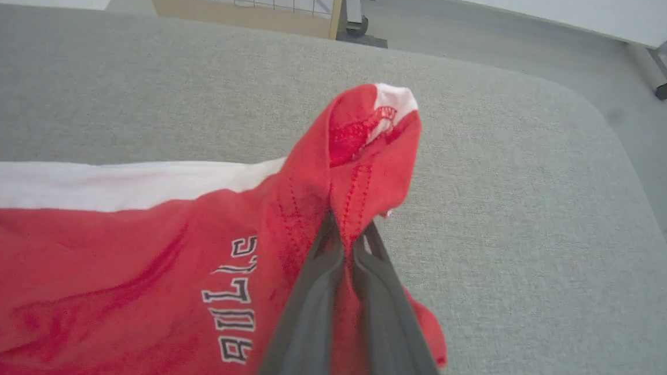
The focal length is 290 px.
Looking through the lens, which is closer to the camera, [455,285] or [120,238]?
[120,238]

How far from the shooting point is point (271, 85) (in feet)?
0.853

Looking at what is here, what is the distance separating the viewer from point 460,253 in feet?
0.687

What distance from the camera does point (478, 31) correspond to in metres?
0.931

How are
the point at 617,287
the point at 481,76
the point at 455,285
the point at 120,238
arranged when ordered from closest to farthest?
the point at 120,238 < the point at 455,285 < the point at 617,287 < the point at 481,76

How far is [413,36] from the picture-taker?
35.32 inches

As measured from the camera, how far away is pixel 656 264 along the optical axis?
246mm

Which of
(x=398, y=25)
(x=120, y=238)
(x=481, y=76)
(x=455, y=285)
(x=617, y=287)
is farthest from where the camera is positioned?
(x=398, y=25)

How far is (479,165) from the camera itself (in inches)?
10.00

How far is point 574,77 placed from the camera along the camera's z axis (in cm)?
88.8

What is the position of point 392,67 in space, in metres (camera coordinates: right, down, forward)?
(0.062, -0.126, 0.301)

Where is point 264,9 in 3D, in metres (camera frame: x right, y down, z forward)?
(-0.174, -0.453, 0.724)

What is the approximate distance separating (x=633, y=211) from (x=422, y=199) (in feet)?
0.761

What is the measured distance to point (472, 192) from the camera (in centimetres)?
23.8

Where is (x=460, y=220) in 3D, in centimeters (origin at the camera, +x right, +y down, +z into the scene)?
(9.9, 2.6, 22.2)

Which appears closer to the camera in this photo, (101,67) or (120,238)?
(120,238)

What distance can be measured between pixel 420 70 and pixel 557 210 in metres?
0.190

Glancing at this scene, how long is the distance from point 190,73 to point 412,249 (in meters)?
0.240

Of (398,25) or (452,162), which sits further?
(398,25)

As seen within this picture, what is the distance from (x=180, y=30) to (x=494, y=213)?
13.37 inches

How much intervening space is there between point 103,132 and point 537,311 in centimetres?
34.4

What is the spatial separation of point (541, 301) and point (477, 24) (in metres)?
1.022

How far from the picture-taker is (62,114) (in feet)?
0.694
